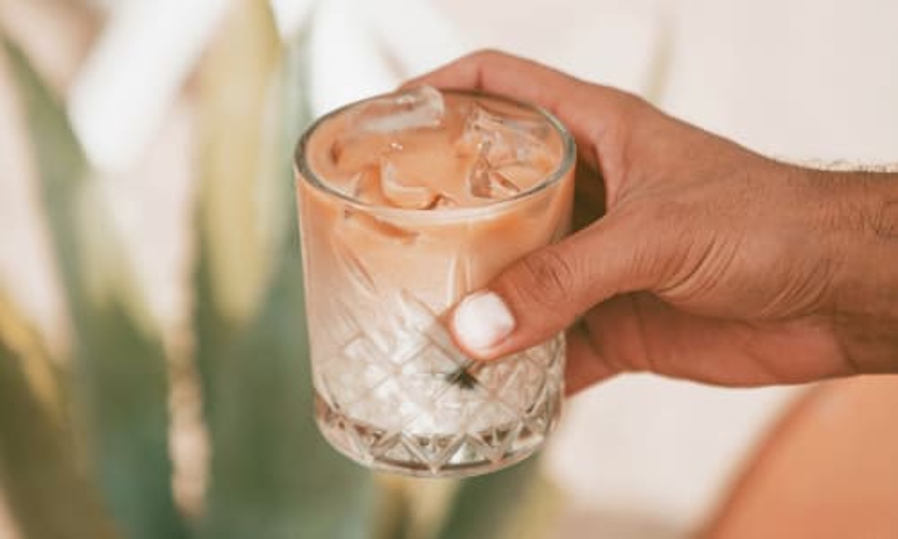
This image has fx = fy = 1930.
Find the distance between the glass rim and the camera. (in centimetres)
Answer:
The distance from the camera to the glass rim is 53.7 cm.
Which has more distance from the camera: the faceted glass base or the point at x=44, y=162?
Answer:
Between the point at x=44, y=162 and the faceted glass base, the more distant from the lens is the point at x=44, y=162.
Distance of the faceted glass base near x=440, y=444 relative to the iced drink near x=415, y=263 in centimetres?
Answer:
The real-world distance between the iced drink near x=415, y=263 and the faceted glass base near x=440, y=444 is approximately 7.0 cm.
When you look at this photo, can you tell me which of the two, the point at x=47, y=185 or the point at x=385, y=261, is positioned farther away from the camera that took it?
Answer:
Out of the point at x=47, y=185 and the point at x=385, y=261, the one further from the camera is the point at x=47, y=185.
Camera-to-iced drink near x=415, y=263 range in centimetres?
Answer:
In camera coordinates, the iced drink near x=415, y=263 has a depth of 54.6 cm.
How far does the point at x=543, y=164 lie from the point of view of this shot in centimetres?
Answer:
The camera is separated from the point at x=543, y=164 by 57.7 cm.
